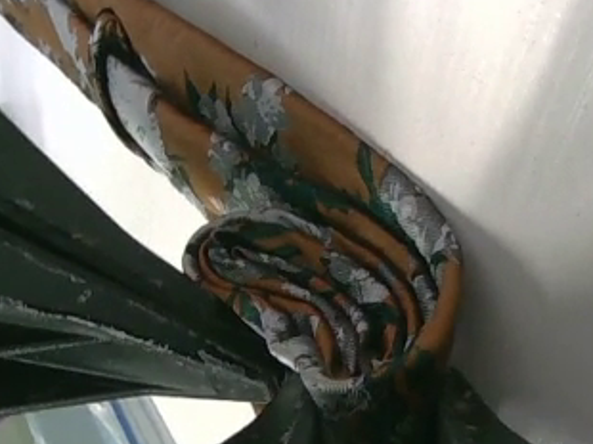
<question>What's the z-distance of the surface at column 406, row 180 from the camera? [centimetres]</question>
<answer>15.2</answer>
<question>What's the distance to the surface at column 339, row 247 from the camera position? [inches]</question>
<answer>6.1</answer>
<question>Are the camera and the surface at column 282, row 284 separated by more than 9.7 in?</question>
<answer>no</answer>
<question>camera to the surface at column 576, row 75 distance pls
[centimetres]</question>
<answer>11.2</answer>
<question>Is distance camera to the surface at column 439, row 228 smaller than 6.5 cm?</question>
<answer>no</answer>
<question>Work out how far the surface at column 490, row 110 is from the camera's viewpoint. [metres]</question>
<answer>0.130</answer>
